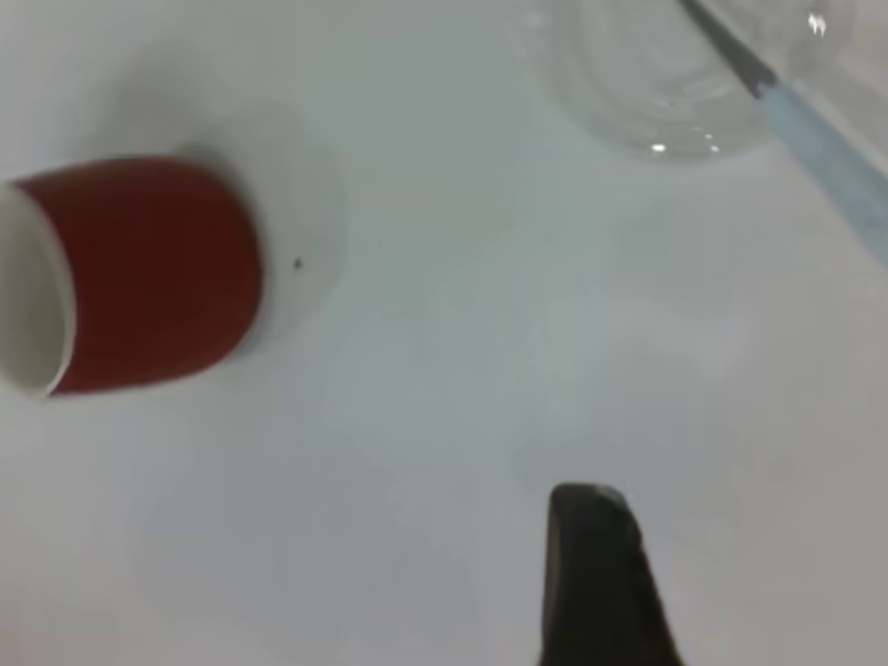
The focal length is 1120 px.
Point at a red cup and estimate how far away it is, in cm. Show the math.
Location: (113, 270)
Edge pixels: (95, 162), (132, 384)
Apparent size = √((132 − 95)² + (384 − 162)²) = 225 px
True size ≈ 8.6 cm
Depth = focal length × true size ÷ apparent size = 1120 × 8.6 ÷ 225 = 42.8 cm
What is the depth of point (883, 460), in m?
0.294
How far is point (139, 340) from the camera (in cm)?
41.0
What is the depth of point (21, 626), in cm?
65.2
